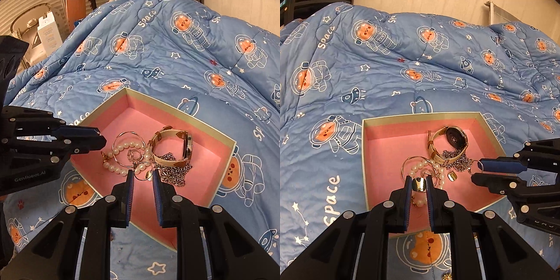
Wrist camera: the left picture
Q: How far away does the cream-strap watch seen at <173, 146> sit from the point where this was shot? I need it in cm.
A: Estimated at 20.0 centimetres.
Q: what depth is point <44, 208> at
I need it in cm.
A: Estimated at 15.5 centimetres.
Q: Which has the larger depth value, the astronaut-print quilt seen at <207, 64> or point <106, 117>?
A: Looks like the astronaut-print quilt seen at <207, 64>.
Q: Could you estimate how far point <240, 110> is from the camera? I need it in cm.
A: I'd estimate 22.9 centimetres.
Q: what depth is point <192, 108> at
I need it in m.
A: That's 0.216 metres.
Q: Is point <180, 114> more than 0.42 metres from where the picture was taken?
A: No.
